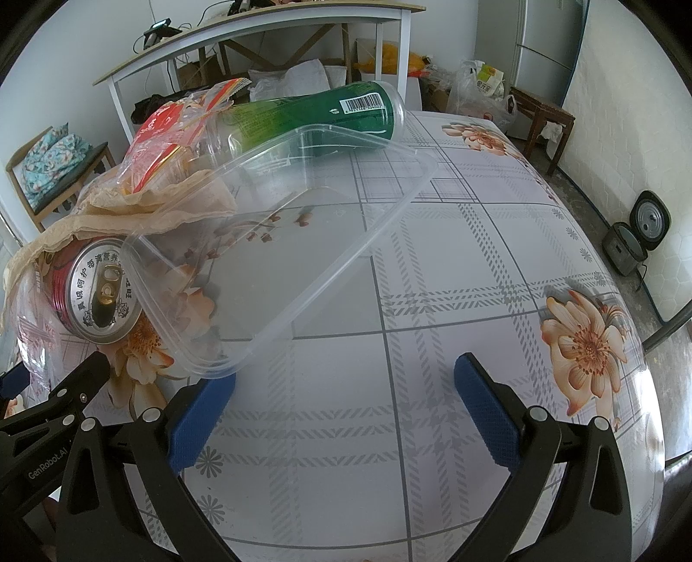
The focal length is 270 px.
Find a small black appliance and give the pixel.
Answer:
(635,242)

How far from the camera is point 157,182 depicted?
0.12 metres

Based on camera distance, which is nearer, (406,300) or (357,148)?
(406,300)

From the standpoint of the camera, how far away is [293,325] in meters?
0.13

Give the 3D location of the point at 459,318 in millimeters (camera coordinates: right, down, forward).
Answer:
(60, 18, 128)

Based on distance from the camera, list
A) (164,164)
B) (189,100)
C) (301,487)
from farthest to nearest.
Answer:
(189,100) → (164,164) → (301,487)

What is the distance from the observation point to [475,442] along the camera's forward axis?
91mm

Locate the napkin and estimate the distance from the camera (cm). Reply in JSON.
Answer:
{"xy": [143, 202], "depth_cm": 10.3}

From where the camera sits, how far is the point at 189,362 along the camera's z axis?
0.11m

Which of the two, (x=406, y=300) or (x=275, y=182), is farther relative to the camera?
(x=275, y=182)

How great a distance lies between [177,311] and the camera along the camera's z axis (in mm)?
131

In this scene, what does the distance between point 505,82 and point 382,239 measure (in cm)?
180.3

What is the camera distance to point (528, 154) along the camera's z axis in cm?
118.6

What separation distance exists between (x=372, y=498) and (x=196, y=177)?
18.1 centimetres

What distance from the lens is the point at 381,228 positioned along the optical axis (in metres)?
0.16

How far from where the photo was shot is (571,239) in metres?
0.16

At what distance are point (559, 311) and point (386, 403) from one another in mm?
123

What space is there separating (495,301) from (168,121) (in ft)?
0.82

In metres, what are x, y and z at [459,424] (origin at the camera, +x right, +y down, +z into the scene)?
(0.051, 0.062, 0.097)
